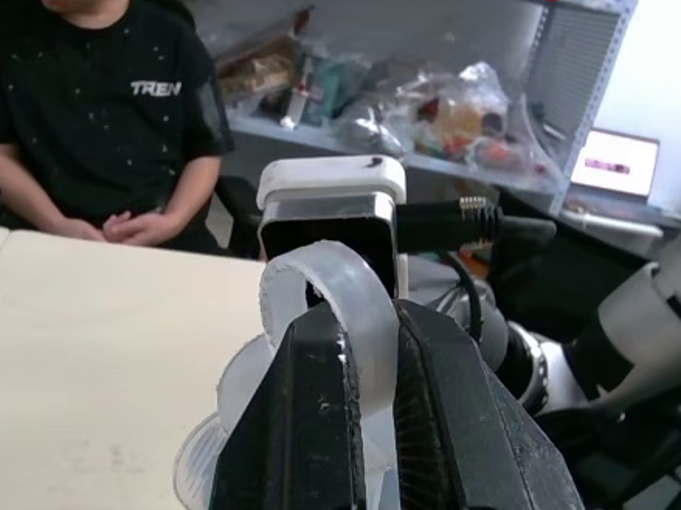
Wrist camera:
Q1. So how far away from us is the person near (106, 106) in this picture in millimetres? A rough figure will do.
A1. It's 1021 mm away.

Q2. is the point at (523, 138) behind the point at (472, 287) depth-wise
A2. Yes.

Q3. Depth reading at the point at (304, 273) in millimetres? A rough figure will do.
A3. The point at (304, 273) sits about 104 mm away.

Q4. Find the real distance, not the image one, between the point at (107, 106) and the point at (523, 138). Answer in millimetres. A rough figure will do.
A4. That's roughly 1043 mm.

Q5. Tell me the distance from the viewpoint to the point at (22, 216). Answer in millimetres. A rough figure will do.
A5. 958 mm or so.

